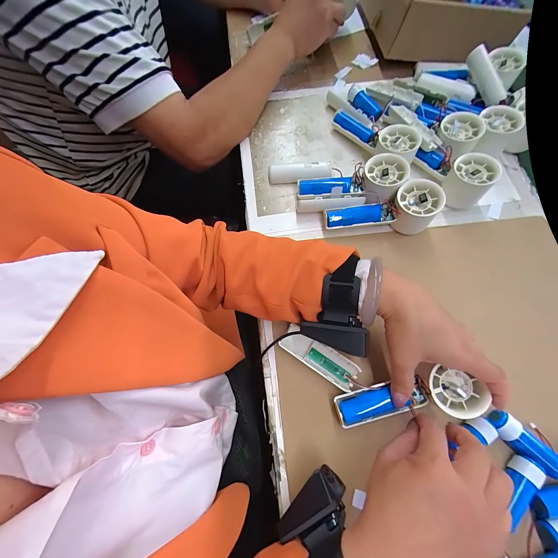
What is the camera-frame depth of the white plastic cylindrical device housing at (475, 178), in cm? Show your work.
Opposite edges: (492, 157), (446, 205)
True size across the view ≈ 9.6 cm
Apparent size = √((492 - 446)² + (205 - 157)²) = 66 px
Focal length ≈ 250 px
Distance = focal length × true size / apparent size = 250 × 9.6 / 66 = 36.4 cm
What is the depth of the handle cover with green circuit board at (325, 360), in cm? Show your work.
Opposite edges: (282, 339), (353, 389)
True size across the view ≈ 10.5 cm
Apparent size = √((353 - 282)² + (389 - 339)²) = 87 px
Distance = focal length × true size / apparent size = 250 × 10.5 / 87 = 30.2 cm
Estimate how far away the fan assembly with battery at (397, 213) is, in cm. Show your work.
Opposite edges: (326, 228), (440, 186)
True size across the view ≈ 17.1 cm
Apparent size = √((440 - 326)² + (228 - 186)²) = 121 px
Distance = focal length × true size / apparent size = 250 × 17.1 / 121 = 35.3 cm
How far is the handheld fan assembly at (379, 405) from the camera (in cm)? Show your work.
Opposite edges: (333, 402), (488, 390)
True size across the view ≈ 16.3 cm
Apparent size = √((488 - 333)² + (402 - 390)²) = 155 px
Distance = focal length × true size / apparent size = 250 × 16.3 / 155 = 26.3 cm
